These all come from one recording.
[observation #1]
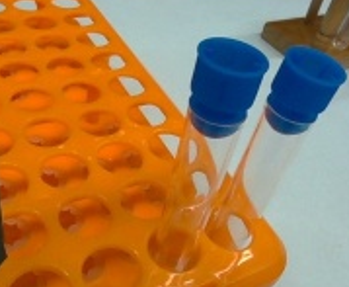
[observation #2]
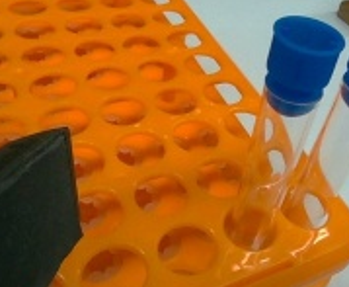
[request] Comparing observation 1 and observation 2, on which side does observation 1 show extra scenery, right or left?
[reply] Right.
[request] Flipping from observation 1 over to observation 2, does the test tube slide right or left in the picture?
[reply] Right.
